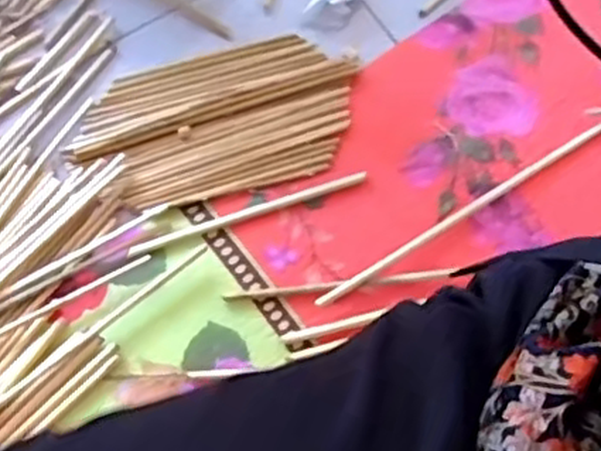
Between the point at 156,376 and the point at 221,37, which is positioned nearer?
the point at 156,376

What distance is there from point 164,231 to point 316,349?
0.565 ft

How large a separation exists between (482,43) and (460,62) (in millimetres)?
33

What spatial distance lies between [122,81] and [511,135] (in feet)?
1.235

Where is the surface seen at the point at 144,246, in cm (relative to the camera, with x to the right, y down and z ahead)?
(-14.1, 1.9, 72.7)

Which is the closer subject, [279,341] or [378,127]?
[279,341]

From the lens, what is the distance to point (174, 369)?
689mm

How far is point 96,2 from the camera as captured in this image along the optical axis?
0.826m

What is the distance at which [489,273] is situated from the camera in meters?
0.472

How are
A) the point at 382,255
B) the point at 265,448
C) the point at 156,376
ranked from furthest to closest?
the point at 382,255 > the point at 156,376 > the point at 265,448

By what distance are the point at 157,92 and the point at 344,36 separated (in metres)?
0.209

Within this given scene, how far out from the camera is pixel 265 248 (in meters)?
0.740

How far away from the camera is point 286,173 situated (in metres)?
0.768

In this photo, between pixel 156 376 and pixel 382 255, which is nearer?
pixel 156 376

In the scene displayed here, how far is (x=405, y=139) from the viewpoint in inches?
31.65

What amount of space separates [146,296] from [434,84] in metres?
0.355

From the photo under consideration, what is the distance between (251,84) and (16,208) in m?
0.252

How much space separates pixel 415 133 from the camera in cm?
80.8

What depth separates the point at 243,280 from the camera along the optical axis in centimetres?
72.8

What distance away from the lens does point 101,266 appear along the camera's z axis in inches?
28.15

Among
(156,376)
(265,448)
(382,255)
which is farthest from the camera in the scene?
(382,255)

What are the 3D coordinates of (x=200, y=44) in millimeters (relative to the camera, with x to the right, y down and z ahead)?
(-102, -180, 823)

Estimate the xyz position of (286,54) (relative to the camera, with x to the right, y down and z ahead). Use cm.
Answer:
(-1.7, -16.7, 82.1)
